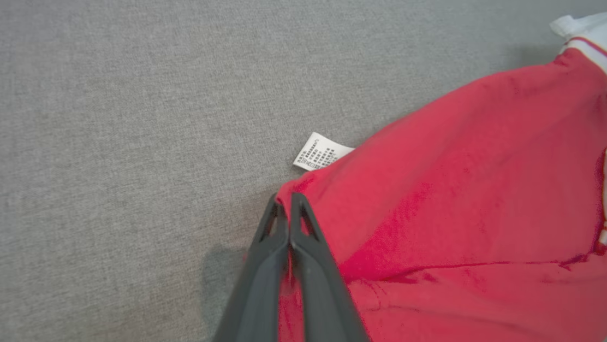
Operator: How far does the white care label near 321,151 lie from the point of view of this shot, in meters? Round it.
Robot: 0.18 meters
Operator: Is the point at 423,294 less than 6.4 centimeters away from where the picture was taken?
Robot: nope
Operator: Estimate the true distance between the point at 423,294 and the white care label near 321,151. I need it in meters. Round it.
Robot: 0.10 meters
